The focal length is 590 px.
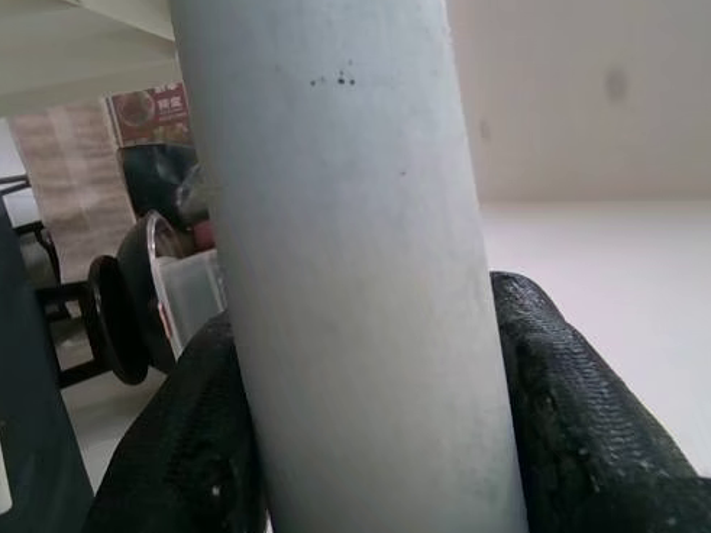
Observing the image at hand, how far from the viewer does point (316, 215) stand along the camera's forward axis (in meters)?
0.060

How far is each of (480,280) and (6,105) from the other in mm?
521

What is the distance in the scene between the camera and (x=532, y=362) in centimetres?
6.5

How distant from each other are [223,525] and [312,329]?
2.2 cm

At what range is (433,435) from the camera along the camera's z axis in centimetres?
6.3

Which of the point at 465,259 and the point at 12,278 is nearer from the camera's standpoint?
the point at 465,259

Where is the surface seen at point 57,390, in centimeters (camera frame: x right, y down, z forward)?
(-38.6, 16.0, 73.3)

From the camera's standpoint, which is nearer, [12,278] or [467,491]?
[467,491]

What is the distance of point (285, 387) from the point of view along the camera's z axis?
63 millimetres

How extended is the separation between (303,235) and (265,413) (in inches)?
0.83

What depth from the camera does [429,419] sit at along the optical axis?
0.205ft

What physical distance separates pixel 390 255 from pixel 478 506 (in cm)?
2.9

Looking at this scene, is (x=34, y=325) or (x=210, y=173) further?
(x=34, y=325)

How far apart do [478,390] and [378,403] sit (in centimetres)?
1.1

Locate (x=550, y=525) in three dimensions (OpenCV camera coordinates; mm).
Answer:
(21, 27, 64)

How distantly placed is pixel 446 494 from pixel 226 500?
2.3 cm

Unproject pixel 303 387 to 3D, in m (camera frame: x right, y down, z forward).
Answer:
(-0.006, 0.013, 0.063)

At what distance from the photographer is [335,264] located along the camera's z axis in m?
0.060

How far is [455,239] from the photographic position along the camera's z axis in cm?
6.1

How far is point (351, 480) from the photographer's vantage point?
0.063 meters

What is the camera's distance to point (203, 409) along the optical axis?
0.211 feet
